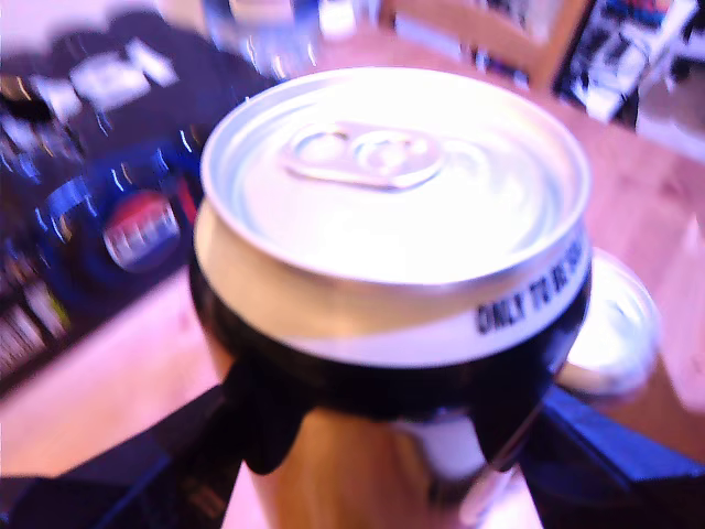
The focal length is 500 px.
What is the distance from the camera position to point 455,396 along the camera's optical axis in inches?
2.50

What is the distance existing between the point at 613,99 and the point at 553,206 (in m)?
1.476

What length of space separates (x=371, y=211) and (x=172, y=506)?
67 mm

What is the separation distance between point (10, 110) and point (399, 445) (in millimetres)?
485

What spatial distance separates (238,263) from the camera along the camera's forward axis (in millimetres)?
60

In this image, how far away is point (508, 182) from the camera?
6.7 centimetres

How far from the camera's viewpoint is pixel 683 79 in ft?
7.191

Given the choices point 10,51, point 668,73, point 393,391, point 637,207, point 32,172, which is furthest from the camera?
point 668,73

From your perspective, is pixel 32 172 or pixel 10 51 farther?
pixel 10 51

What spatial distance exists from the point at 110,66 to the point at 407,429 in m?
0.505

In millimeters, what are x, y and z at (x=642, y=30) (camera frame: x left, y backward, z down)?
(-894, -1579, -759)

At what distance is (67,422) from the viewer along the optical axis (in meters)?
0.375

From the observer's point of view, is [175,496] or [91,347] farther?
[91,347]

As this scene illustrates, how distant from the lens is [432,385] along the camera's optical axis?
61 mm

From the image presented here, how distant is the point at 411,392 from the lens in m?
0.062

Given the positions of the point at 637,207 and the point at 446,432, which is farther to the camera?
the point at 637,207

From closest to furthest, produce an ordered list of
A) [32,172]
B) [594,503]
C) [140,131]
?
1. [594,503]
2. [32,172]
3. [140,131]

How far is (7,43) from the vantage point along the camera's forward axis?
19.23 inches

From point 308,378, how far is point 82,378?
1.324ft

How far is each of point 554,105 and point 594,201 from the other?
185 mm

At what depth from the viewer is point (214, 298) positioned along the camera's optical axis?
65mm

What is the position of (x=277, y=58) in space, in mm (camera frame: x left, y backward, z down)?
(107, -646, -273)

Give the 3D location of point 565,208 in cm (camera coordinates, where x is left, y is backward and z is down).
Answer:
(-2.6, -6.3, -0.8)
